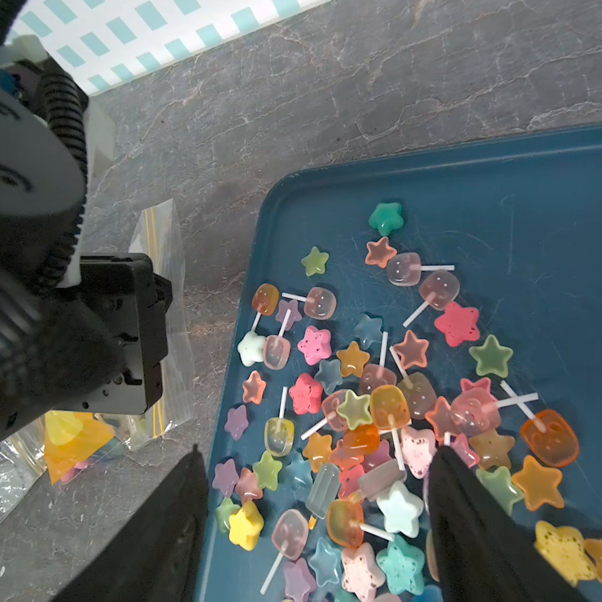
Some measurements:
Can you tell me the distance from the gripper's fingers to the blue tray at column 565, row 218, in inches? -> The blue tray at column 565, row 218 is 8.2 in away.
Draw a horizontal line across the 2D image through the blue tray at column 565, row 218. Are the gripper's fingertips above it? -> No.
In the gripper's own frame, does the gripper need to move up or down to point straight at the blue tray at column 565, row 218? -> Move the gripper up.
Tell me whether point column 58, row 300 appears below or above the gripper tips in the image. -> In the image, point column 58, row 300 is above the gripper tips.
